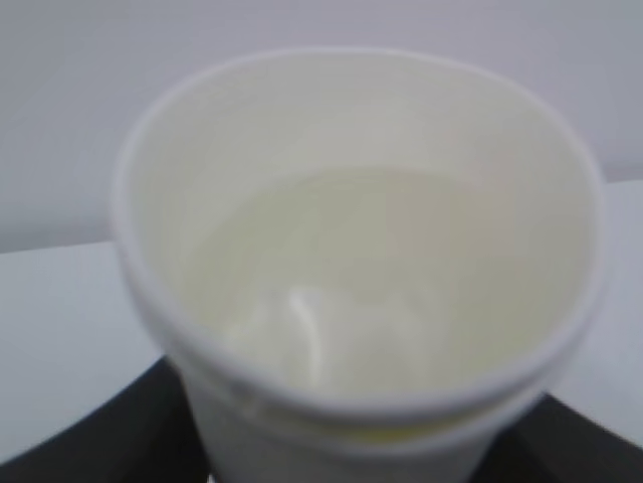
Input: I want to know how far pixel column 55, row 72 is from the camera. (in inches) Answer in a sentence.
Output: Seen from the camera, pixel column 55, row 72 lies at a depth of 10.5 inches.
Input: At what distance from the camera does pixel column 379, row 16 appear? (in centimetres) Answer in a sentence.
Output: From where the picture was taken, pixel column 379, row 16 is about 26.9 centimetres away.
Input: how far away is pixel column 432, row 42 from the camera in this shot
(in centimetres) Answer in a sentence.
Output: Pixel column 432, row 42 lies at roughly 28.0 centimetres from the camera.
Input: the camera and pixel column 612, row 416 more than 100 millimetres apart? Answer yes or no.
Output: yes
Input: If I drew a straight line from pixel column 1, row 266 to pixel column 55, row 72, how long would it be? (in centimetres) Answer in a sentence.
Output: A straight line from pixel column 1, row 266 to pixel column 55, row 72 would be 11.6 centimetres long.
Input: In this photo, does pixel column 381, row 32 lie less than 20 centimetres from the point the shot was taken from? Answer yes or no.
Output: no
